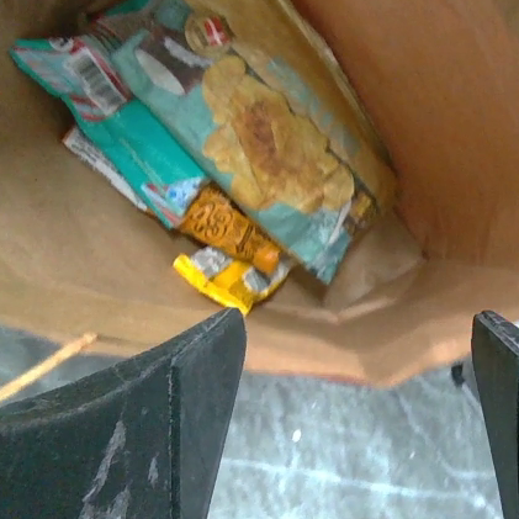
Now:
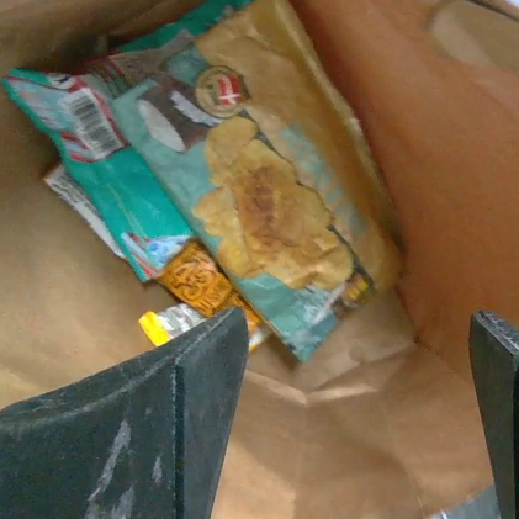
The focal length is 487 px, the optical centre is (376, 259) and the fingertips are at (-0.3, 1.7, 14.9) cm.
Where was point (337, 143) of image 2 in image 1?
[317, 72]
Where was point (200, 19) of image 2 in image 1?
out of view
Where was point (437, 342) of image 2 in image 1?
[443, 247]
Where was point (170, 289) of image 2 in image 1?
[194, 235]
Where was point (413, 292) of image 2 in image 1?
[410, 208]
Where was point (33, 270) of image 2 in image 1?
[76, 218]
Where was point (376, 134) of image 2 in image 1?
[348, 63]
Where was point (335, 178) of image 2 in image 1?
[323, 103]
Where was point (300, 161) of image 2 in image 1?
[289, 91]
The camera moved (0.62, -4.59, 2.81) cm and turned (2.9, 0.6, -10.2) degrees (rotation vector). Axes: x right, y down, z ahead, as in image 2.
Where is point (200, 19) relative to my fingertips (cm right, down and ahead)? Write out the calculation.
Match in image 1: out of view, so can't triangulate
Depth ≈ 31.0 cm
Right of the camera ≈ -11.4 cm
Down from the camera ≈ -15.5 cm
Offset = (right, down, depth) - fingertips = (-11.4, -15.5, 31.0) - (-0.3, 1.7, 14.9) = (-11.1, -17.2, 16.1) cm
Between the fingers? no
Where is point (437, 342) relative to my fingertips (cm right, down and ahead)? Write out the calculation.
Match in image 1: (443, 247)
Lens distortion: small
Without the rotation = (443, 247) rotated by (-2.9, -0.6, 10.2) degrees = (437, 283)
Disparity in y = 283 - 342 = -59 px
Pixels from centre = 283 - 259 = 24 px
Depth = (focal length * move down - pixels from centre * move ahead) / disparity = (487 * (-4.59) - 24 * 2.81) / (-59) = (-2235.33 - 67.44) / (-59) = -2302.77 / (-59) = 39.0 cm
Right of the camera = (x - centre x) * depth / focal length = (437 - 376) * 39.0 / 487 = 4.9 cm
Down from the camera = (y - centre y) * depth / focal length = (342 - 259) * 39.0 / 487 = 6.6 cm
Offset = (right, down, depth) - fingertips = (4.9, 6.6, 39.0) - (-0.3, 1.7, 14.9) = (5.2, 4.9, 24.1) cm
Between the fingers? no
